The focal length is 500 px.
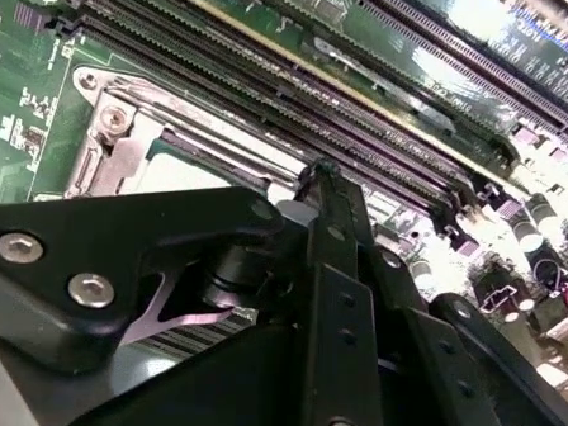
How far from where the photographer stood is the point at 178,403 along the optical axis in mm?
67

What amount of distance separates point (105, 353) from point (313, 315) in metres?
0.03

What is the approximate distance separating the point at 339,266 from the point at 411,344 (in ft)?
0.08

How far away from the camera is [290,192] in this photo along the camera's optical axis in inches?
7.00

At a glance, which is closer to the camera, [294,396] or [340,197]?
[294,396]

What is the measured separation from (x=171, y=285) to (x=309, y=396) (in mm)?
45

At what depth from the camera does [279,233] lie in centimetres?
11.5

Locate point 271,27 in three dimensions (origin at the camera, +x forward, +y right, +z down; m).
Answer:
(0.127, -0.003, -0.046)

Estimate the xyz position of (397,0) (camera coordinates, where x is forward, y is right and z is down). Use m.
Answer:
(0.133, 0.030, -0.056)

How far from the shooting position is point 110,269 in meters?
0.08

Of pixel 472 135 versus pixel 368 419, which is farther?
pixel 472 135

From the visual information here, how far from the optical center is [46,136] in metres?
0.17

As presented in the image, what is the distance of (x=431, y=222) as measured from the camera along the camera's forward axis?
0.619 ft

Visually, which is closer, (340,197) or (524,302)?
(340,197)

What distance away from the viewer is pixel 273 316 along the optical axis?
104 millimetres

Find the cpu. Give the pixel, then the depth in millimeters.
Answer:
(180,159), 169 millimeters

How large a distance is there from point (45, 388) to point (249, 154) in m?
0.11

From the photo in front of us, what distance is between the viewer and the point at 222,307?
0.11 metres
